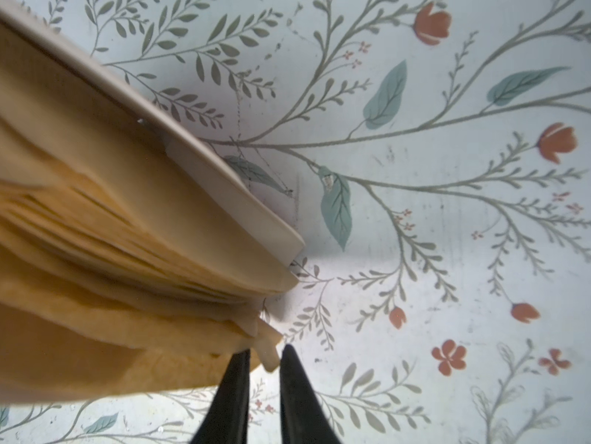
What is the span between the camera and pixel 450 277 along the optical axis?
13.4cm

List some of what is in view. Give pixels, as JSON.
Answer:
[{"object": "filter", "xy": [270, 361]}]

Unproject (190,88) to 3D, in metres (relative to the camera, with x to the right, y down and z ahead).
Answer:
(-0.057, -0.067, 0.126)

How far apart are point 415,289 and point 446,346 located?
1.22 inches

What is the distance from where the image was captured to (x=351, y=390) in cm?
14.2

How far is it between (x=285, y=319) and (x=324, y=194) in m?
0.067

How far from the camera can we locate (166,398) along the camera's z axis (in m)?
0.146

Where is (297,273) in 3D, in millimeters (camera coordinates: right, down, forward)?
(0, 26, 136)

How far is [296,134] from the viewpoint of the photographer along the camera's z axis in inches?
5.03

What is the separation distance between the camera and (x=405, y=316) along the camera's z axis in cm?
13.7

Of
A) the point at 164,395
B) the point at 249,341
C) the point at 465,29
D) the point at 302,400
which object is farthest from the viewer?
the point at 164,395

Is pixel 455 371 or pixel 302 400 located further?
pixel 455 371

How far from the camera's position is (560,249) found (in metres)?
0.131

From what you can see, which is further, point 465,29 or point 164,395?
point 164,395

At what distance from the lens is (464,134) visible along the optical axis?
0.415ft

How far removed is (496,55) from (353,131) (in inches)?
2.66

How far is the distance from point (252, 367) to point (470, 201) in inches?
5.31

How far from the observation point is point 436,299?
135 millimetres
